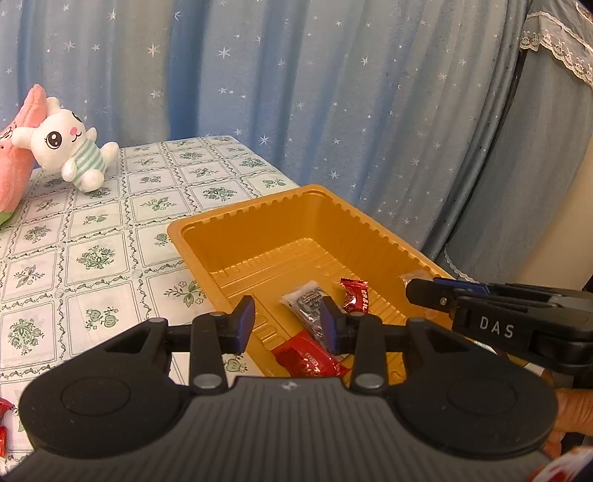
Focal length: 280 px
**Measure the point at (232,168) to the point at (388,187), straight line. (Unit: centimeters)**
approx. 76.4 centimeters

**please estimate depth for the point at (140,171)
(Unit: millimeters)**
approx. 442 millimeters

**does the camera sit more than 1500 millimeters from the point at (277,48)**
nope

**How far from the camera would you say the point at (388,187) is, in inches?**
approx. 41.8 inches

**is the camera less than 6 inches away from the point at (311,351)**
nope

